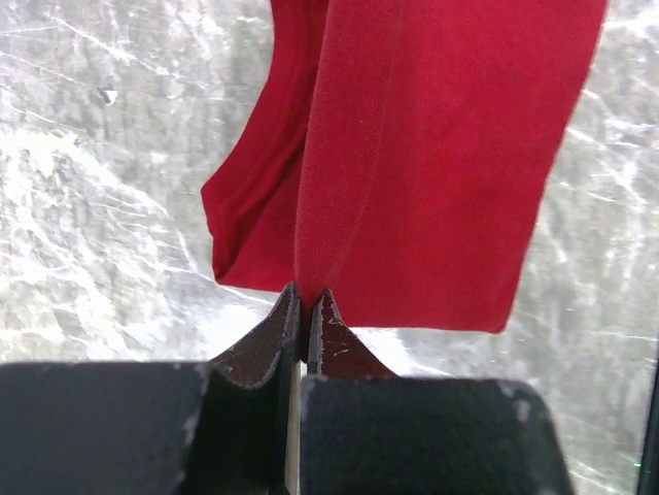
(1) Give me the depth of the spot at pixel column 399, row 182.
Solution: 26.7 cm
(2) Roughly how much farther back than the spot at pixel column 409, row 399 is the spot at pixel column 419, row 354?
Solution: 26.1 cm
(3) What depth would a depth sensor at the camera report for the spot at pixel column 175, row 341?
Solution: 27.1 cm
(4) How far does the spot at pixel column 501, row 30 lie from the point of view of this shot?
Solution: 26.1 cm
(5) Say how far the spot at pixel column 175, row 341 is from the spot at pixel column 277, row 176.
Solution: 13.0 cm
